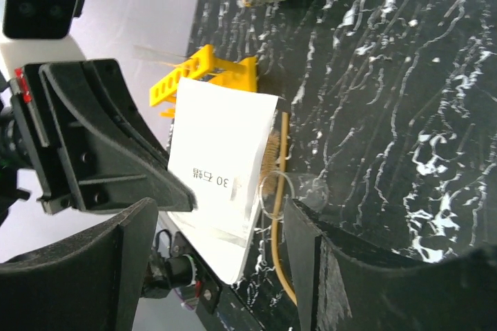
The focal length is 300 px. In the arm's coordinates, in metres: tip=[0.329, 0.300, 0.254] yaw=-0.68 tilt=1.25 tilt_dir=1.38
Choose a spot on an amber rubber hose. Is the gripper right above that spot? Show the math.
Amber rubber hose: at (275, 223)
Spot straight below the gripper: (424, 202)
Error right in the picture ≈ -0.202 m
Error up in the picture ≈ -0.030 m
Picture right, in the arm's axes = (cos(yaw), sin(yaw)) = (cos(-0.68), sin(-0.68)) = (0.778, -0.629)
Picture up, in the arm's axes = (-sin(yaw), cos(yaw)) = (0.629, 0.778)
Move = error right · picture right + error up · picture up = -0.202 · (0.778, -0.629) + (-0.030) · (0.629, 0.778) = (-0.176, 0.104) m
Target = tip + move = (0.329, 0.300) + (-0.176, 0.104) = (0.153, 0.404) m
Distance to move = √((-0.176)² + 0.104²) = 0.204 m
Lined up (within 0.02 m)? 0.204 ≥ 0.02, so no
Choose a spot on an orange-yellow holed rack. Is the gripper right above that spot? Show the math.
Orange-yellow holed rack: at (237, 78)
Spot straight below the gripper: (424, 202)
Error right in the picture ≈ -0.262 m
Error up in the picture ≈ 0.209 m
Picture right, in the arm's axes = (cos(yaw), sin(yaw)) = (cos(-0.68), sin(-0.68)) = (0.778, -0.629)
Picture up, in the arm's axes = (-sin(yaw), cos(yaw)) = (0.629, 0.778)
Move = error right · picture right + error up · picture up = -0.262 · (0.778, -0.629) + 0.209 · (0.629, 0.778) = (-0.072, 0.327) m
Target = tip + move = (0.329, 0.300) + (-0.072, 0.327) = (0.257, 0.627) m
Distance to move = √((-0.072)² + 0.327²) = 0.335 m
Lined up (within 0.02 m)? 0.335 ≥ 0.02, so no
